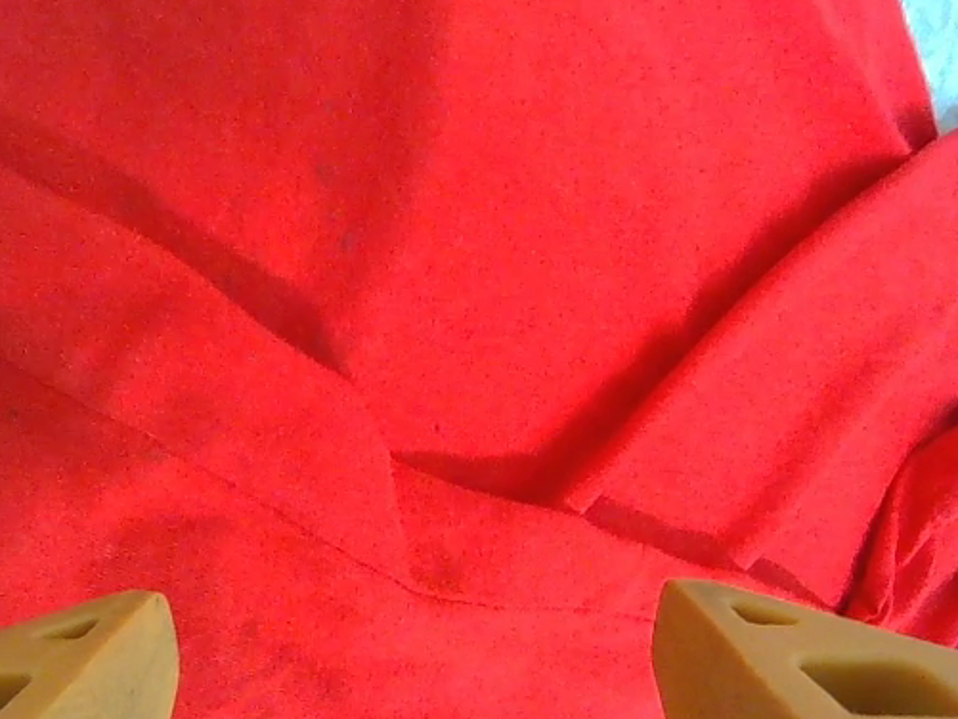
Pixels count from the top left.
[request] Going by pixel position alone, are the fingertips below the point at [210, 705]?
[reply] no
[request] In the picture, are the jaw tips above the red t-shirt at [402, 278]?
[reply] no
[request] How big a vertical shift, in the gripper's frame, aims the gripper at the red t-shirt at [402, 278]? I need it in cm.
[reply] up 2
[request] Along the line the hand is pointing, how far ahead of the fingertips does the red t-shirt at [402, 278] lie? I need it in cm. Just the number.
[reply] 7
